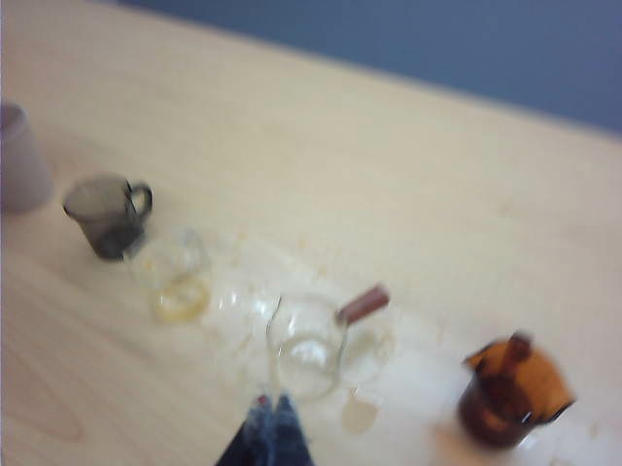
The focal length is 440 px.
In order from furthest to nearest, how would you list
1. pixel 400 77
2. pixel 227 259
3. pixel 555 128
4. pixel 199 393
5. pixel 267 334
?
pixel 400 77 → pixel 555 128 → pixel 227 259 → pixel 267 334 → pixel 199 393

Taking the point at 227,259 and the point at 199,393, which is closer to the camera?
the point at 199,393

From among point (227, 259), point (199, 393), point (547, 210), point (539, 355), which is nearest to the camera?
point (539, 355)

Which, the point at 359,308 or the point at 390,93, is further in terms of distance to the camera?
the point at 390,93

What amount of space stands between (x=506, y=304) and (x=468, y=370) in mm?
78

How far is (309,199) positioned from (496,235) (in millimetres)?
197

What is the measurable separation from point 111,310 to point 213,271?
9.3 cm

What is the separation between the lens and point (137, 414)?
335mm

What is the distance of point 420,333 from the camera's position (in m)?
0.381

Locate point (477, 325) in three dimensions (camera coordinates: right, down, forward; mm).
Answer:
(140, 82, 386)

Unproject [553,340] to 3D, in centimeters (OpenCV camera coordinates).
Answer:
(20.2, 9.3, 37.8)

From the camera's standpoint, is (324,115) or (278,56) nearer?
(324,115)

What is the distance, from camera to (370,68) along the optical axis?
0.665 m

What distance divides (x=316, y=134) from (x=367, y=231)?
0.167m

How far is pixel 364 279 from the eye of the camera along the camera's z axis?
16.37 inches

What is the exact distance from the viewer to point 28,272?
16.44 inches

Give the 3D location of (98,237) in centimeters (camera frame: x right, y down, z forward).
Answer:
(-20.1, 0.5, 40.9)

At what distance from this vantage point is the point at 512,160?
524mm

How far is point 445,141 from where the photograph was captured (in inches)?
21.55

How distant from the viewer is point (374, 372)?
0.359m

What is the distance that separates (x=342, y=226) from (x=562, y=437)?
0.256m

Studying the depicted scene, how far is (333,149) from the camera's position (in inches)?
21.09

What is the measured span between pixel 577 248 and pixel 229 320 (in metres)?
0.346
